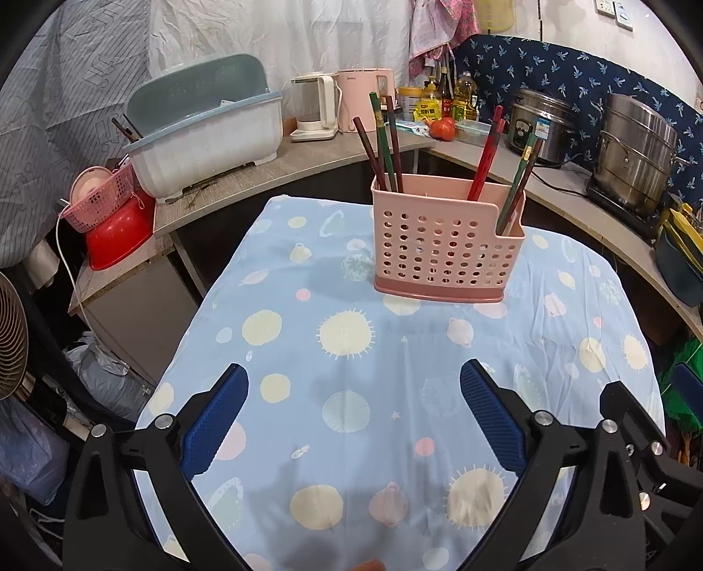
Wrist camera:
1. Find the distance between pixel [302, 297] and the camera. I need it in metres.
It's about 0.361 m away.
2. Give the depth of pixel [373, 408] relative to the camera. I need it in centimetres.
About 25.1 cm.
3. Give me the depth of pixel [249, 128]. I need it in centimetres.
It's about 51.9 cm away.
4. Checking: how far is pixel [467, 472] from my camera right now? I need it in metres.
Somewhere near 0.191 m.
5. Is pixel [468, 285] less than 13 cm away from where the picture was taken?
nope
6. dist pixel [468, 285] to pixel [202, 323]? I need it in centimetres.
36.0 cm or so.
